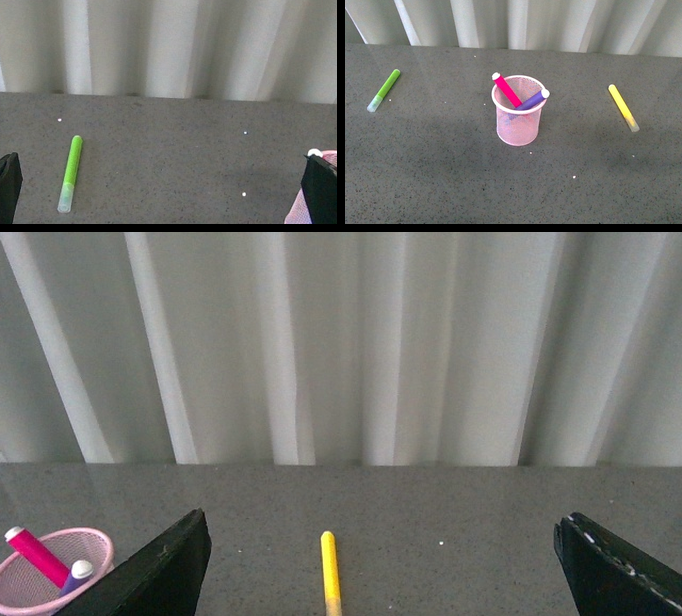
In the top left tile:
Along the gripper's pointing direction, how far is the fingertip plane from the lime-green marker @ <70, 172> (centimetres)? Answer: 27.5 cm
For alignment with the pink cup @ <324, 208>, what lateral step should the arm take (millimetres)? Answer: 43 mm to the right
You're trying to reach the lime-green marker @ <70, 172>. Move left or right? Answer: Left
